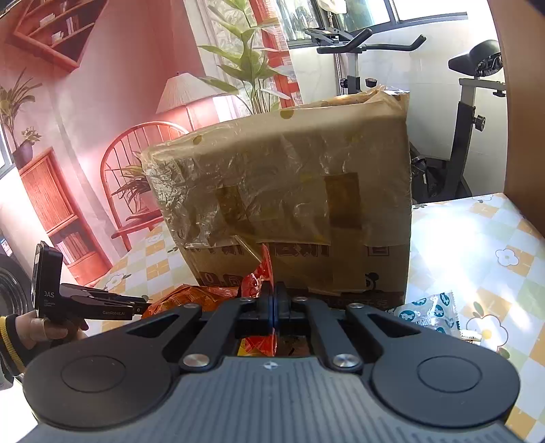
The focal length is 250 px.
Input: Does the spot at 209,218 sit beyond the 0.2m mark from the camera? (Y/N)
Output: Y
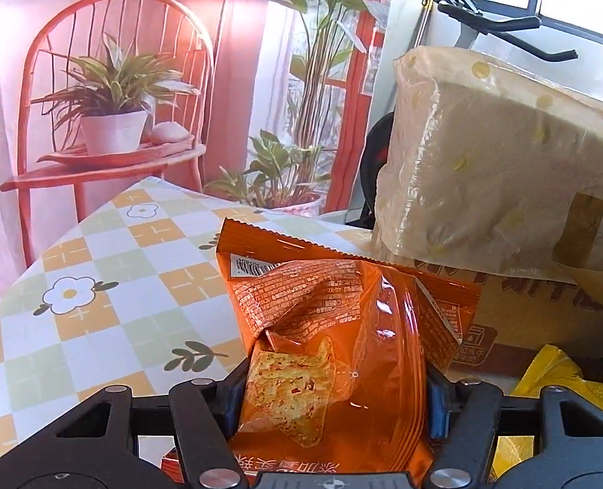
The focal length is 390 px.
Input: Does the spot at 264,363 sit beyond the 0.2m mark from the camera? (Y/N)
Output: N
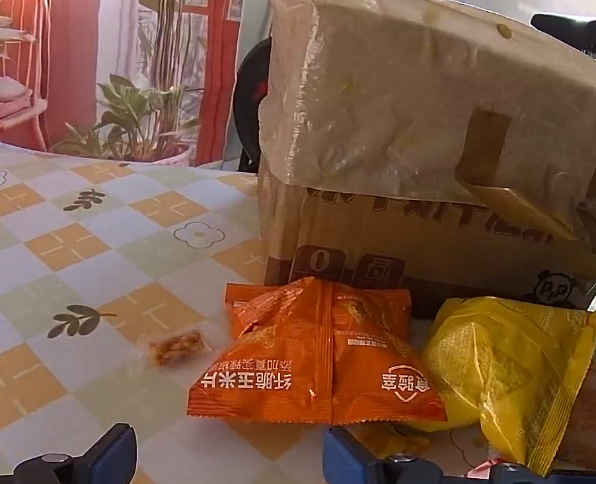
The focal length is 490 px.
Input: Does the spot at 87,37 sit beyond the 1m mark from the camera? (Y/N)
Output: N
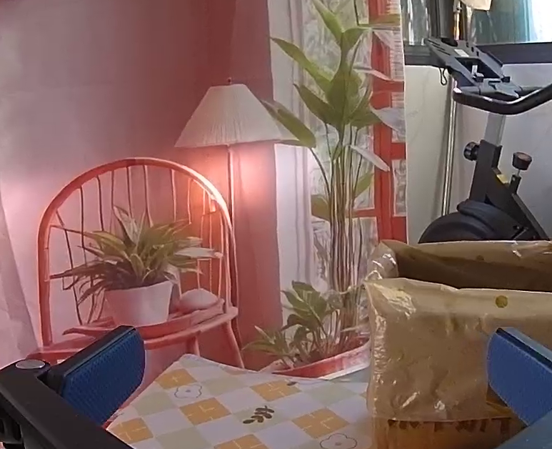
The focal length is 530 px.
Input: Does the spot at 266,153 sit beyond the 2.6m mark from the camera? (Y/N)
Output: N
